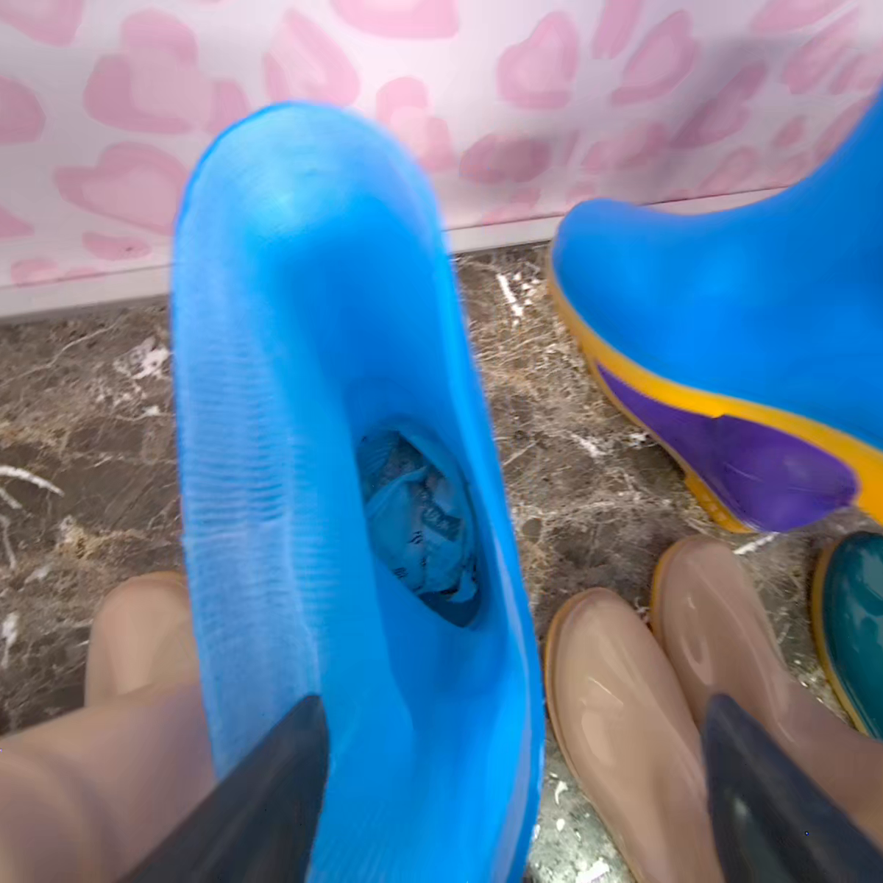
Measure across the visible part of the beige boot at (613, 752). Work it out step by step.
True span ≈ 8.2 cm
Edges: (571, 770), (691, 720)
Apparent span = √((691 − 571)² + (770 − 720)²) = 130 px
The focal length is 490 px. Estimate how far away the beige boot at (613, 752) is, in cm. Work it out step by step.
Depth = focal length × true span ÷ apparent span = 490 × 8.2 ÷ 130 = 30.9 cm
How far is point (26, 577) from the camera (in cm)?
29.9
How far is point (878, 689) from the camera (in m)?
0.366
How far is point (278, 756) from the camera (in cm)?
7.9
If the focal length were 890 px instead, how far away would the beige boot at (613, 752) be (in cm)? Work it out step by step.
Depth = focal length × true span ÷ apparent span = 890 × 8.2 ÷ 130 = 56.1 cm
